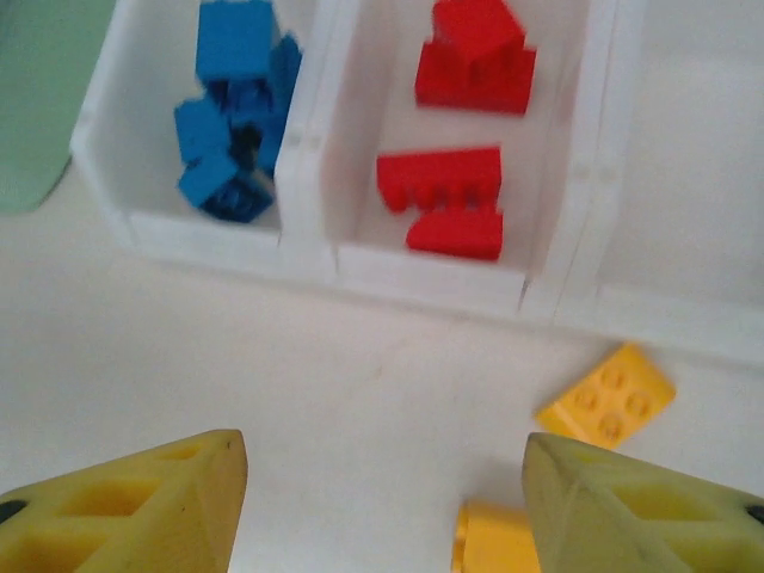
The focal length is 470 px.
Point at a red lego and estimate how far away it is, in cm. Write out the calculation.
Position in the image: (460, 178)
Endpoints: (377, 184), (501, 175)
Apparent size = √((501 − 377)² + (184 − 175)²) = 124 px
Physical size ≈ 6.3 cm
Depth = focal length × physical size ÷ apparent size = 470 × 6.3 ÷ 124 = 23.9 cm
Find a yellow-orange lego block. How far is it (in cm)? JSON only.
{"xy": [627, 390], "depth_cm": 21.9}
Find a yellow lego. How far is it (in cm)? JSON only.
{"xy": [494, 537], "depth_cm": 20.5}
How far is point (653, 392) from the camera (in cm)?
21.7
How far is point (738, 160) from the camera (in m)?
0.244
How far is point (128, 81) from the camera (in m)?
0.254
